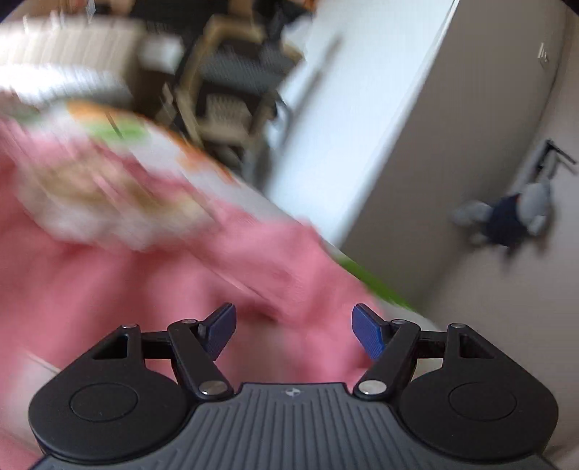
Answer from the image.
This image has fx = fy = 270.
Q: What's the camera depth reading for the spot at pixel (x=475, y=172), in cm? No need to be exact. Format: JSON
A: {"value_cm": 68}
Q: distance camera the spot at pixel (x=154, y=82)
Use cm. No need to be exact. Format: JSON
A: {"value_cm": 128}
Q: distance camera the spot at pixel (x=522, y=204)
Use cm. No need to be exact. Format: JSON
A: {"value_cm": 56}
Q: Hey, which is nearer the camera, the spot at pixel (x=209, y=170) or the spot at pixel (x=347, y=18)? Format: JSON
A: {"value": "spot at pixel (x=209, y=170)"}
Q: From the spot at pixel (x=522, y=204), how far is the spot at pixel (x=154, y=82), in cm? No need to be exact. Format: JSON
A: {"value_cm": 191}
Q: dist the spot at pixel (x=347, y=18) to the spot at pixel (x=268, y=62), in cm? No need to be exact. Format: JSON
A: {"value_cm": 42}
Q: Who's closer to the camera, the spot at pixel (x=390, y=95) or the spot at pixel (x=268, y=62)? Format: JSON
A: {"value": "spot at pixel (x=390, y=95)"}
Q: The spot at pixel (x=390, y=95) from the spot at pixel (x=209, y=170), distance, in cm? No need to be exact. Format: JSON
A: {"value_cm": 50}
